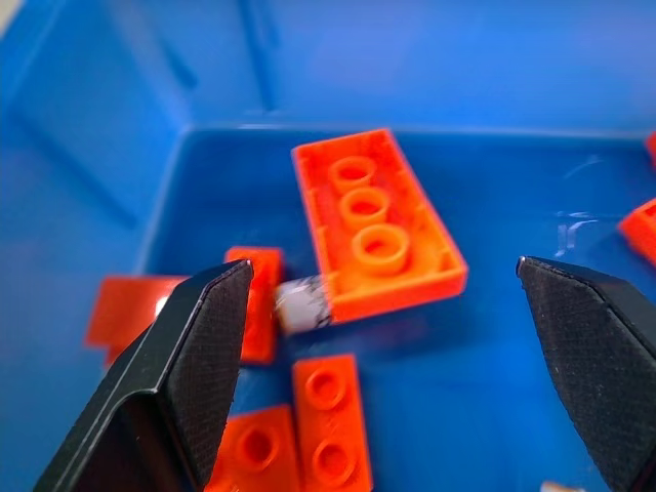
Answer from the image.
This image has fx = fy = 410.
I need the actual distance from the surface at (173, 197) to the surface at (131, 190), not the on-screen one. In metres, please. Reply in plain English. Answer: Around 0.019 m, point to point.
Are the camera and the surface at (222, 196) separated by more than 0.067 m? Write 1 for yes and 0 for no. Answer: 1
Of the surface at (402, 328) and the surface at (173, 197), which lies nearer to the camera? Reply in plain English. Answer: Closer: the surface at (402, 328)
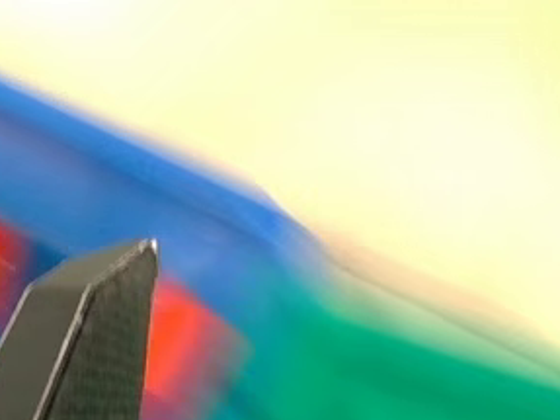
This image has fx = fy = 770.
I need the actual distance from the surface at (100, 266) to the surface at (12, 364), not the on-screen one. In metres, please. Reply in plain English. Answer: Around 0.020 m, point to point.
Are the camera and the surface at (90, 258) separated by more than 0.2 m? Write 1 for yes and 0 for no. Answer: 0
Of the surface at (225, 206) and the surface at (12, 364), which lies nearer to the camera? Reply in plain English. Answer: Closer: the surface at (12, 364)
